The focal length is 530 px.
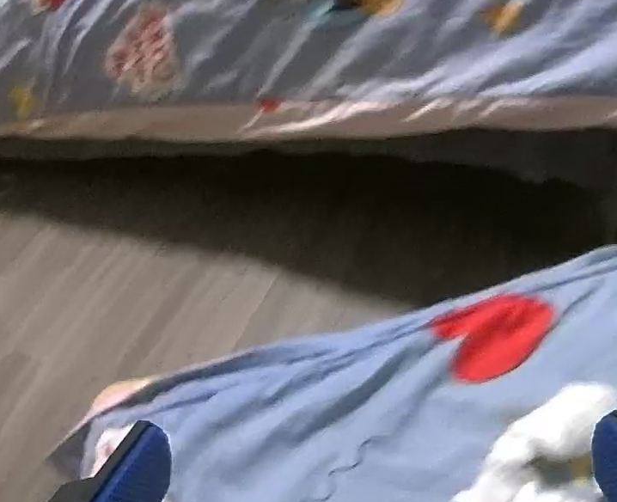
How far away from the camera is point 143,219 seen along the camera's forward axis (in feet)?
3.160

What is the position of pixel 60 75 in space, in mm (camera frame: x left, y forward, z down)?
(461, 856, -320)

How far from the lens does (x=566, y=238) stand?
0.742 m

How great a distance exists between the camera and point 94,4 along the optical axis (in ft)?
2.544

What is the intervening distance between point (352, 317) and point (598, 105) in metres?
0.412

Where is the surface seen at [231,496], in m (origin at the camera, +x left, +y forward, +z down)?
(0.050, 0.295, 0.147)

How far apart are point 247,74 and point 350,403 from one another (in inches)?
20.14

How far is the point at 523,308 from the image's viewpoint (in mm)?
357

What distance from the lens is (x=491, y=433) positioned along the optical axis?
0.299 m

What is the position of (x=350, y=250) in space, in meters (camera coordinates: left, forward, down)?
(-0.063, 0.803, -0.001)

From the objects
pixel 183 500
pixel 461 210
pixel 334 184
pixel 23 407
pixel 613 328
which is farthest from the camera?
pixel 334 184

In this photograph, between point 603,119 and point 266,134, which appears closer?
point 603,119

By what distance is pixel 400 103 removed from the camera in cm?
59.0

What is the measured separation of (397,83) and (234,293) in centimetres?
38.1

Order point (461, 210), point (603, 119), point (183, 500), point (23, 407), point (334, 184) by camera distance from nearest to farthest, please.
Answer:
point (183, 500) → point (603, 119) → point (23, 407) → point (461, 210) → point (334, 184)

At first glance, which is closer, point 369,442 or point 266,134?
point 369,442

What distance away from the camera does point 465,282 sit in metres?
0.715

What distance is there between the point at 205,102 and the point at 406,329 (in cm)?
51.4

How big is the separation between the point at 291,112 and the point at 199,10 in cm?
21.3

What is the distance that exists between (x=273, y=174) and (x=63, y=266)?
0.433 m

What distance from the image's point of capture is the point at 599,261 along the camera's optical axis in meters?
0.380

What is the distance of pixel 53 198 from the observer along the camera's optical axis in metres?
1.102

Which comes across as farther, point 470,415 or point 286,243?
point 286,243
